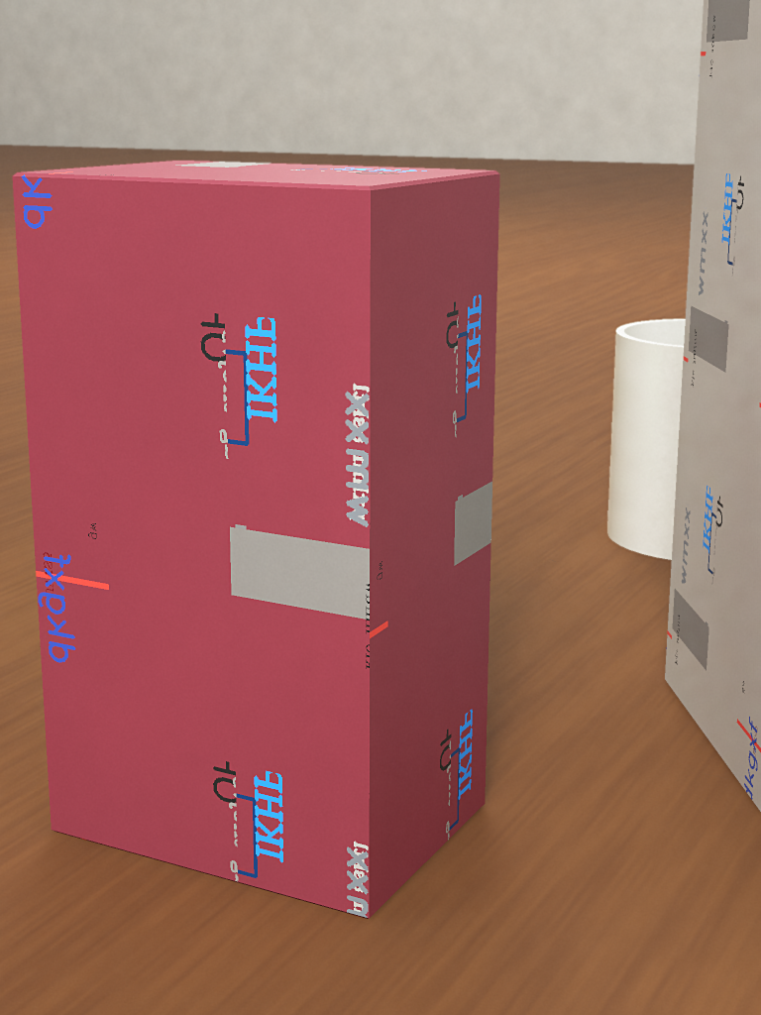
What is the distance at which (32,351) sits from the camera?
0.358 metres

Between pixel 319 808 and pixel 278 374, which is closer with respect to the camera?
pixel 278 374

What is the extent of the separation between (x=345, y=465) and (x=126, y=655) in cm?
8.0

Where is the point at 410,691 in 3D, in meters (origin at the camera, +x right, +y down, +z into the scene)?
(0.007, 0.043, 0.356)

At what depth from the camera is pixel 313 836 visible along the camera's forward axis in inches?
13.90

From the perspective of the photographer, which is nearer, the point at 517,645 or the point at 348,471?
the point at 348,471

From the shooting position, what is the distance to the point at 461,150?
3.801 meters

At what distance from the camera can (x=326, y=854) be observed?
0.352m

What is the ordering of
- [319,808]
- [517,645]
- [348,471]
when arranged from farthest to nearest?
[517,645], [319,808], [348,471]

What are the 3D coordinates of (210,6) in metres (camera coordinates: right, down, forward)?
(-0.446, -1.315, 4.029)

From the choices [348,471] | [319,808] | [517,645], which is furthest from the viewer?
[517,645]

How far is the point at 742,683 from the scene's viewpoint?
0.415 metres

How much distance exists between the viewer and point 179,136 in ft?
13.669

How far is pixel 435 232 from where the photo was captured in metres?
0.336

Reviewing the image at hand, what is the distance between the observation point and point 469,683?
0.387 meters

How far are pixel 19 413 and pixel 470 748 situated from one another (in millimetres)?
553

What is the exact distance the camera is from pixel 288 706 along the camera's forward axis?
34.7 centimetres

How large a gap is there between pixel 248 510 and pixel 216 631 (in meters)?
0.031

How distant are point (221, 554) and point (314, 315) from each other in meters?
0.061

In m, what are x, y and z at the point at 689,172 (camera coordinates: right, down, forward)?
(0.645, -0.699, 3.210)

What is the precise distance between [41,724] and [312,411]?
0.180m

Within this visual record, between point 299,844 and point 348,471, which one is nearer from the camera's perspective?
point 348,471

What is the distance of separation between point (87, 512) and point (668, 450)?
0.307 metres
